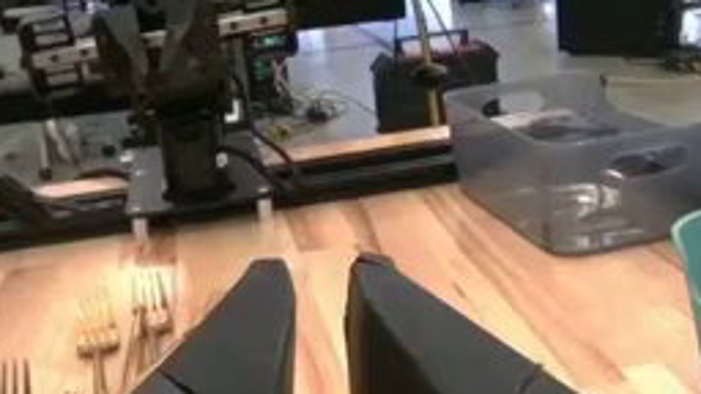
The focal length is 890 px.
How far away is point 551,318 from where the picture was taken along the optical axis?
54.2cm

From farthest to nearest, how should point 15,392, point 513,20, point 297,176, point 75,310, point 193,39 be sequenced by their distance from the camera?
point 513,20
point 297,176
point 75,310
point 193,39
point 15,392

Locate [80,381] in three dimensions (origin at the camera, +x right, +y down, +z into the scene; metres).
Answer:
(-0.160, 0.109, 0.516)

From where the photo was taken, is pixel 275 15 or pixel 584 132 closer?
pixel 275 15

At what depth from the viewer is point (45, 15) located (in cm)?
57.6

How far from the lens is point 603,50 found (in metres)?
4.474

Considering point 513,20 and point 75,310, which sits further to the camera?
point 513,20

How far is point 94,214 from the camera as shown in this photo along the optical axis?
741 mm

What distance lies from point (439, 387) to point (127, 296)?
1.870 feet

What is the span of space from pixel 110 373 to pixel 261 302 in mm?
458

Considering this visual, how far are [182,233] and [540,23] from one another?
175.89 inches

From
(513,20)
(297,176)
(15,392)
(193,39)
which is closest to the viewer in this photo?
(15,392)

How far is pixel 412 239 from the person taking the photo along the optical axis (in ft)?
2.231

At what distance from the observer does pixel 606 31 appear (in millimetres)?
4431

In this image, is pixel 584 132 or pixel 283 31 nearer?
pixel 283 31

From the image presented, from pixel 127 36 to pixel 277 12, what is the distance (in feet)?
0.359

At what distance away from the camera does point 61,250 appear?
71.9cm

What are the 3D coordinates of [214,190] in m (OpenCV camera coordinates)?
(-0.118, -0.006, 0.754)

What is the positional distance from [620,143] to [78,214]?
0.430 meters

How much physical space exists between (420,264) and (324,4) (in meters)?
0.591

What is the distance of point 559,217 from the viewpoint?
0.613 meters

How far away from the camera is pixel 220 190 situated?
0.754m

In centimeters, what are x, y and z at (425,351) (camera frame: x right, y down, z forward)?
(0.6, 1.4, 8.2)
